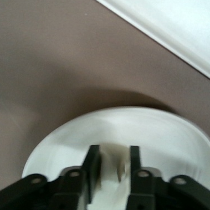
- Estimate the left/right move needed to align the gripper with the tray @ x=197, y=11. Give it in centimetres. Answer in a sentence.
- To line the gripper up with the tray @ x=197, y=11, it needs to move 6.5 centimetres right.
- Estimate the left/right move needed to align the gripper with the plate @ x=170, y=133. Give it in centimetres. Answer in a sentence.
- To line the gripper up with the plate @ x=170, y=133, it needs to move 4.7 centimetres right.
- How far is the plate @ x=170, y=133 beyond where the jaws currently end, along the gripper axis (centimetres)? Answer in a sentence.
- Projected onto the approach axis, the distance from the fingertips to the plate @ x=170, y=133 comes to 2.4 centimetres.
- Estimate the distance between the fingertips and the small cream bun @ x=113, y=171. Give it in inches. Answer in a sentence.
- Measured from the fingertips, the small cream bun @ x=113, y=171 is 0.3 inches away.
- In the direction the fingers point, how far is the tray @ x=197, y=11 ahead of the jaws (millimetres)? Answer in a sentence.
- The approach depth from the fingertips to the tray @ x=197, y=11 is about 14 millimetres.
